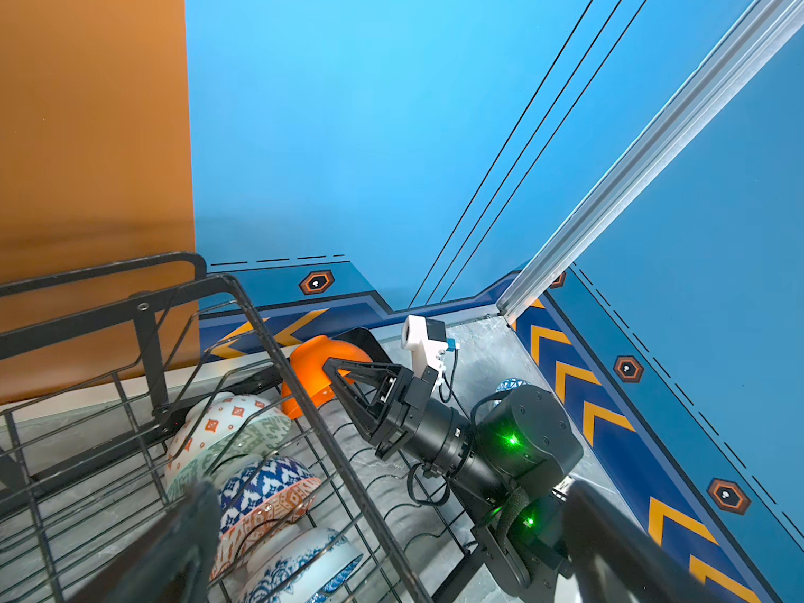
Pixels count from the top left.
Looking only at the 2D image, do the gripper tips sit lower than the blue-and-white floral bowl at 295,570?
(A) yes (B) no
B
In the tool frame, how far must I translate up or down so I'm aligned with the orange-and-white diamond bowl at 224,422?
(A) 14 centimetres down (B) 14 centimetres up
A
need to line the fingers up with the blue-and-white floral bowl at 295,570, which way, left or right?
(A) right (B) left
B
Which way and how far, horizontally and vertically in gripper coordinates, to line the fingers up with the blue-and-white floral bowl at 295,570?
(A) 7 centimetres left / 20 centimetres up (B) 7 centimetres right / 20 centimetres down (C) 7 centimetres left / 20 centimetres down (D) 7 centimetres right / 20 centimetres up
C
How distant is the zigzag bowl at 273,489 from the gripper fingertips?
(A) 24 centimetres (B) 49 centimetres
A
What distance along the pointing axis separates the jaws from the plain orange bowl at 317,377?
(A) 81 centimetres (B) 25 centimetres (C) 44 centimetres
B
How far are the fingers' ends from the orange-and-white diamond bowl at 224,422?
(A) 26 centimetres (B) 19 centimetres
A
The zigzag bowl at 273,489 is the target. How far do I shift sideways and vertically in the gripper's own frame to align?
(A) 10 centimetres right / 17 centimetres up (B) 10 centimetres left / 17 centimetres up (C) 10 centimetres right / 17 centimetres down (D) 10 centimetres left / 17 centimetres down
D
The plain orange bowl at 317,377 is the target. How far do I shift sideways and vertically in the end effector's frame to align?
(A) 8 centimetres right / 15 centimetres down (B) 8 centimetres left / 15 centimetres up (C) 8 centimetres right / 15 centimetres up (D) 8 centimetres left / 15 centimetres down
D
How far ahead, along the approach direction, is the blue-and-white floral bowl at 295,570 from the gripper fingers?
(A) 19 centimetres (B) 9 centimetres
B
